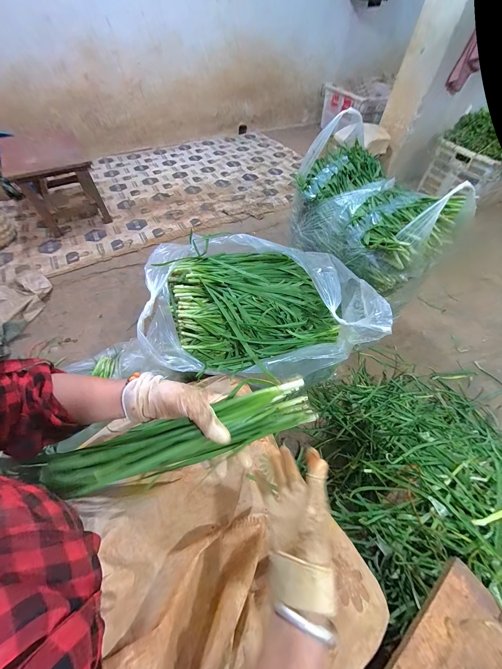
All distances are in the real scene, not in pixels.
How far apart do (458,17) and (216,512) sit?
2.775 meters

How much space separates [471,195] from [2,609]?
961 mm

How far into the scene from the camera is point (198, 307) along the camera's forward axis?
56.4 centimetres

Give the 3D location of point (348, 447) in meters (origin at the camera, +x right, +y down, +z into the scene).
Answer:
(0.341, 0.393, 0.836)

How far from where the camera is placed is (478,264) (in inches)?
60.64

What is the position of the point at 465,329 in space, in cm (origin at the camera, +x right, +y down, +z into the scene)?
(112.4, -2.7, 125.8)

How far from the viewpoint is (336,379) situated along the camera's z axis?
3.337 feet

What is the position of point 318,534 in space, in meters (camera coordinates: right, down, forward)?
(0.065, 0.192, 0.230)

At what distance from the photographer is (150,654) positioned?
0.666 ft

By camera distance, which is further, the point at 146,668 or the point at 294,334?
the point at 294,334

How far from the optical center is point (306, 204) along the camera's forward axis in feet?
2.761

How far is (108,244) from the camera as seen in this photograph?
1508mm

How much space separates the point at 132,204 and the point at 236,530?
2.128 metres

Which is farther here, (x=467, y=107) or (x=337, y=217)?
(x=467, y=107)

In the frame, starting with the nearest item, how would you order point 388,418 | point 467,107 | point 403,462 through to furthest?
point 403,462 < point 388,418 < point 467,107

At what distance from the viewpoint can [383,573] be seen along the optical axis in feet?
1.588

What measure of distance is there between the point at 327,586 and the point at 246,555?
0.208 metres

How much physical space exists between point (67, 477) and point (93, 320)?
115.3cm

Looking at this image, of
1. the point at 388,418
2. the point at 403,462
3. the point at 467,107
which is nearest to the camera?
the point at 403,462

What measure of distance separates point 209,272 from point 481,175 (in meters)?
2.221

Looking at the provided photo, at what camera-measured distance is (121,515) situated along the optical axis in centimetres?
27.4

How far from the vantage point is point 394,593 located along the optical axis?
0.475 m

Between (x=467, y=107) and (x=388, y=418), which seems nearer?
(x=388, y=418)
